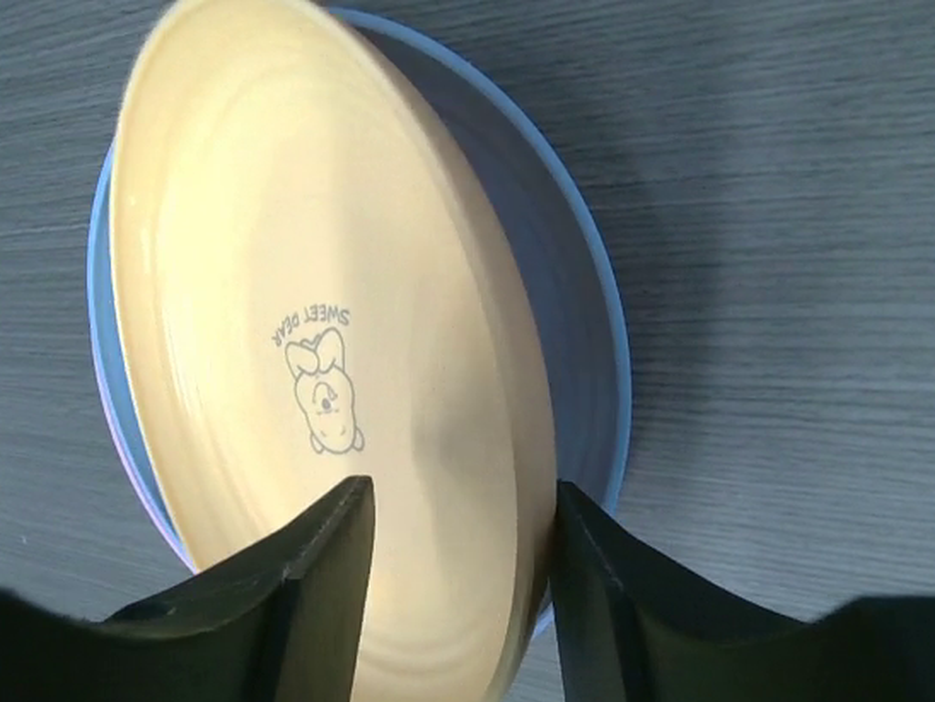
**For someone standing behind the camera and looking the same way, is the yellow plate at pixel column 326, row 323 to their left or right?
1. left
2. right**
1.

**Would you be wrong to say the yellow plate at pixel column 326, row 323 is in neither the centre nor the left of the picture?
1. no
2. yes**
2.

